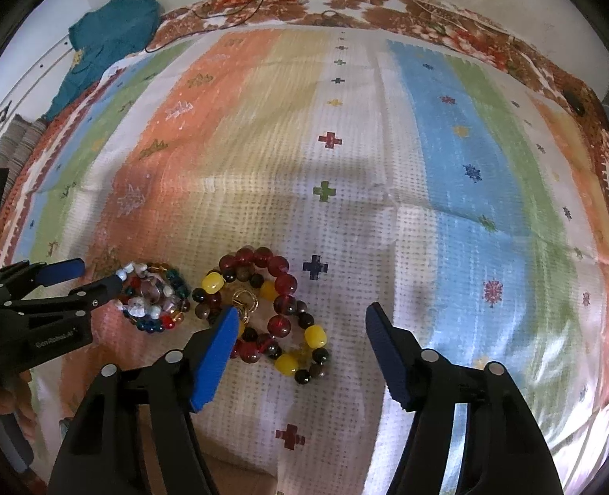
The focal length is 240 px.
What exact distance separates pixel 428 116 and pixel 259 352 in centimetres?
27.3

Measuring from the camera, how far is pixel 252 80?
24.6cm

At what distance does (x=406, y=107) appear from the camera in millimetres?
215

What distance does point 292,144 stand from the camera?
196 millimetres

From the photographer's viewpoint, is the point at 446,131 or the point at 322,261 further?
the point at 446,131

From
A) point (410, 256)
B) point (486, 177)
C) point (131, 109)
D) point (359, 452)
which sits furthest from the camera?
point (131, 109)

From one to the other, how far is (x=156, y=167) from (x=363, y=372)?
0.825 feet

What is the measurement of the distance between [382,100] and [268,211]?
7.06 inches

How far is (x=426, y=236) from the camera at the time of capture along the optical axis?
0.521 ft

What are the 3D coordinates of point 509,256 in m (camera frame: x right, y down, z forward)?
(0.175, 0.007, 0.152)

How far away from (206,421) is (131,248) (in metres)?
0.153

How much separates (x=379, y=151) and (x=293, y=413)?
0.686ft

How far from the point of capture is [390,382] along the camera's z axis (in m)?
0.078

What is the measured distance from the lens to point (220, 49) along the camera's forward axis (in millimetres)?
295

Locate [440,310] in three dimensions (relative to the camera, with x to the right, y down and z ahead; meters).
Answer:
(0.091, 0.042, 0.141)

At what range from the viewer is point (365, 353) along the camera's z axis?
13.5 centimetres

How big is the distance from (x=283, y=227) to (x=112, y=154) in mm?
255

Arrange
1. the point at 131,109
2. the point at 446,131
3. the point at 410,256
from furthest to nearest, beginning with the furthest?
the point at 131,109, the point at 446,131, the point at 410,256

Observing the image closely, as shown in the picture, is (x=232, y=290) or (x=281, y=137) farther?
(x=281, y=137)

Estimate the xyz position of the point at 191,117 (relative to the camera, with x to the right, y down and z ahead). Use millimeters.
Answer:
(-129, -149, 227)

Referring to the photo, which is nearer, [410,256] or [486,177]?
[410,256]

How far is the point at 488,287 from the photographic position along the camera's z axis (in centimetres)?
14.5

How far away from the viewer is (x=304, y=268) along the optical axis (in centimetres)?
15.7
